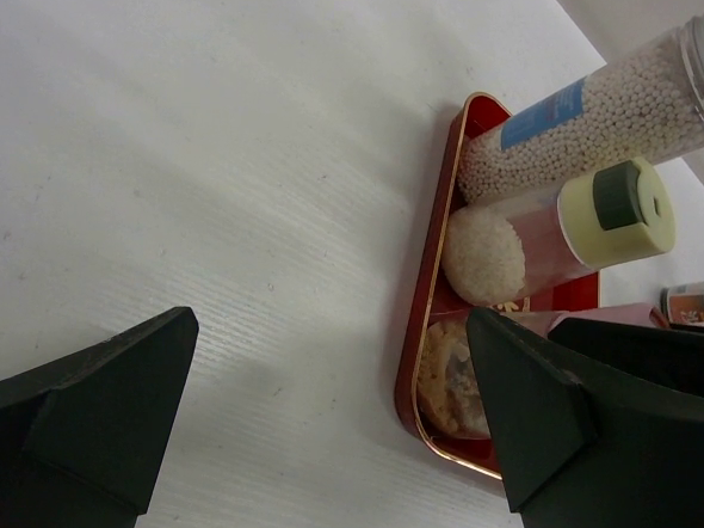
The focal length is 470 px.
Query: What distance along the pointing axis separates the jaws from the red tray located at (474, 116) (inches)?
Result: 8.0 inches
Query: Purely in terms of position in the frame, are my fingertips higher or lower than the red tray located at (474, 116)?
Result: Lower
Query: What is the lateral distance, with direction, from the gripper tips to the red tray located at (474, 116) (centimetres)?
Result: Right: 9.5 centimetres
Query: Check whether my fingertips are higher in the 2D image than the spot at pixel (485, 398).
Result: Yes
